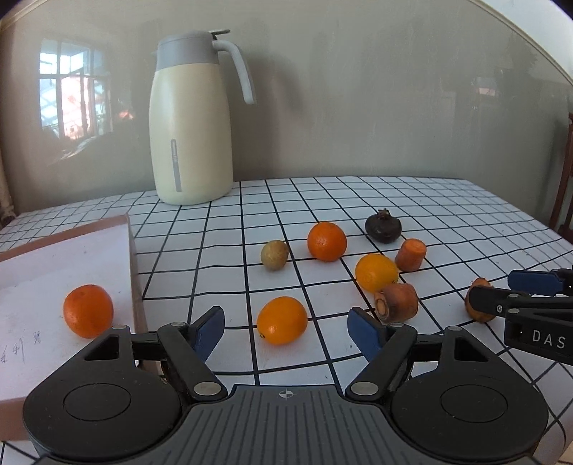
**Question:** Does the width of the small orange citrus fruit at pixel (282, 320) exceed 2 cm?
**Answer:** Yes.

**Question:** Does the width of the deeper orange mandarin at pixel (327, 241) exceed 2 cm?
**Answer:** Yes.

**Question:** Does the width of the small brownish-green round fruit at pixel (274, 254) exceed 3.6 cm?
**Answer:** No.

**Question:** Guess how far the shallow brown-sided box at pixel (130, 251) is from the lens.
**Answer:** Approx. 20.2 cm.

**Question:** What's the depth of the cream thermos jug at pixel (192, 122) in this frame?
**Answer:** Approx. 33.9 cm.

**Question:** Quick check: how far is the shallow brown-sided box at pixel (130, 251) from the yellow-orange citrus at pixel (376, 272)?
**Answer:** Approx. 20.5 cm.

